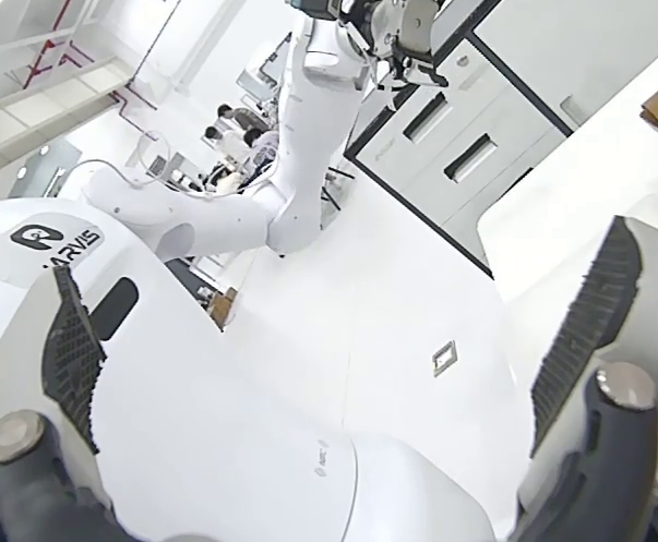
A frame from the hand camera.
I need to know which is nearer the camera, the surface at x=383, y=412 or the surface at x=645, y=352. the surface at x=645, y=352
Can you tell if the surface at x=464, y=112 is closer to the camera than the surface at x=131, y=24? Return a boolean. true
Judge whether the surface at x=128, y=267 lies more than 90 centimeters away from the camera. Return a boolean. false
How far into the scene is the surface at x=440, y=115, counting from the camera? 104.8 centimeters
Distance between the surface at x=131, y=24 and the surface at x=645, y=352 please 674.7 centimeters
